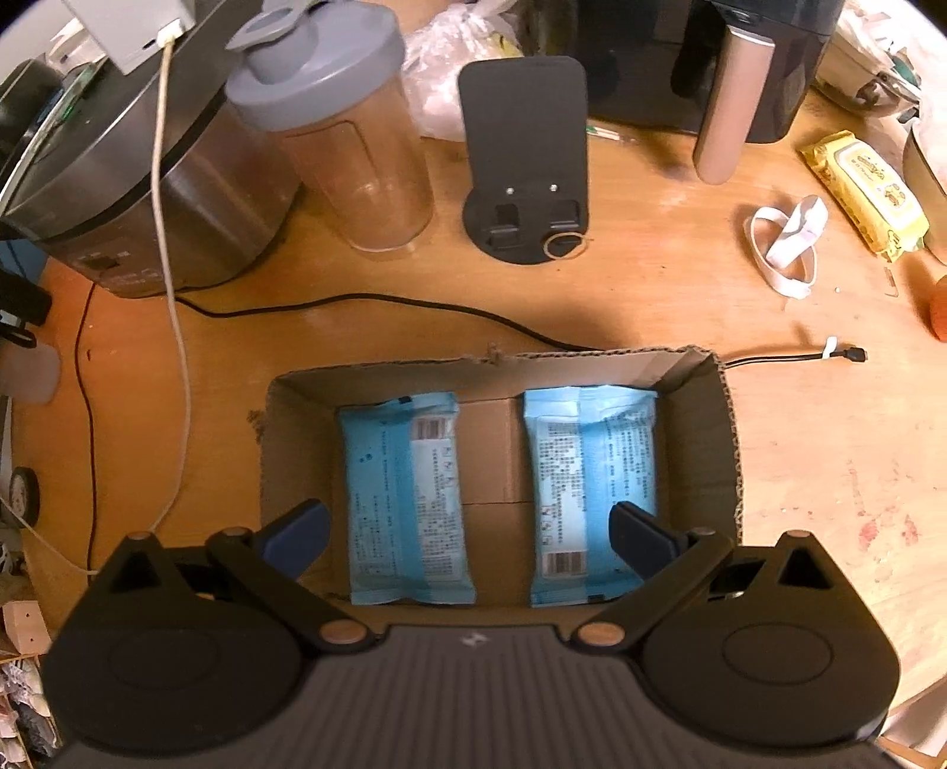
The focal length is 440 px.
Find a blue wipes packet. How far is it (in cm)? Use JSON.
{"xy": [406, 516], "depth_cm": 23.6}
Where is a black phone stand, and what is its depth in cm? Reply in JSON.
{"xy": [524, 107], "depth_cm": 19.0}
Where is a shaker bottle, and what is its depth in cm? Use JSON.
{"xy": [317, 78], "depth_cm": 13.9}
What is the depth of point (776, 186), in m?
0.289
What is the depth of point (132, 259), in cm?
21.9
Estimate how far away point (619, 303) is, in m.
0.281
